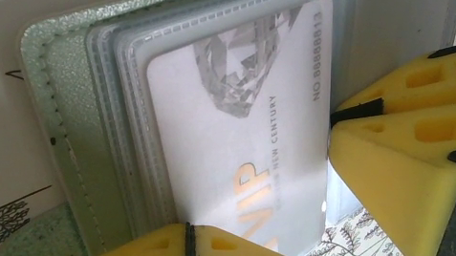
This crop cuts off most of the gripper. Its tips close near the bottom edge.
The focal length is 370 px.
Nearer to the end effector: the pale card near column 237, row 146 or the card holder near column 60, row 97?
A) the pale card
B) the card holder
A)
